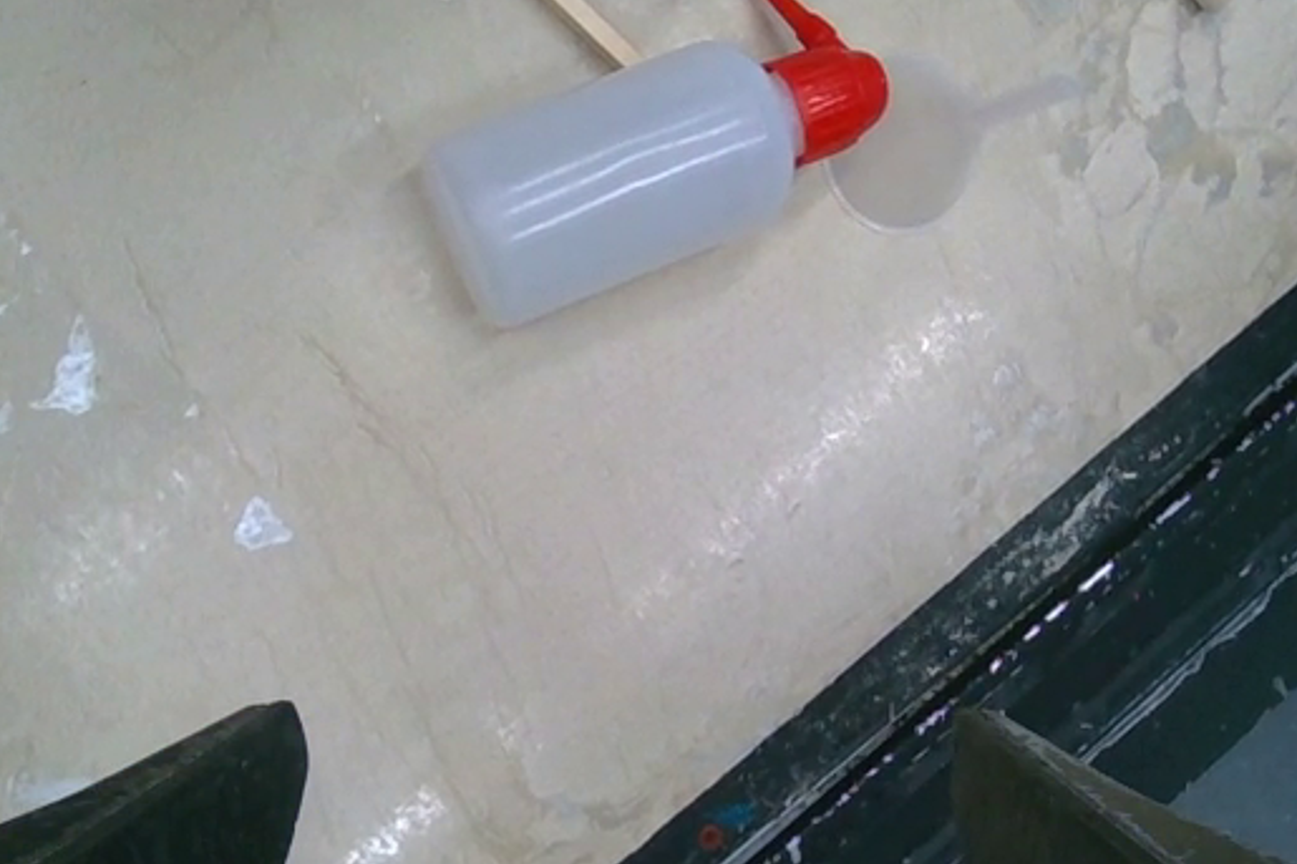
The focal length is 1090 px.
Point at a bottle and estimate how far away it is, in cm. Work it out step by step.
Pixel: (628, 175)
Edge pixels: (612, 76), (716, 246)
Size in pixels = sqrt((716 - 612)**2 + (246 - 76)**2) = 199 px
Physical size ~ 5.8 cm
Depth = focal length * physical size / size in pixels = 1090 * 5.8 / 199 = 31.8 cm
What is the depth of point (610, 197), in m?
0.32
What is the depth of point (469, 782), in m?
0.39
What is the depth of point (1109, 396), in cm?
44.0
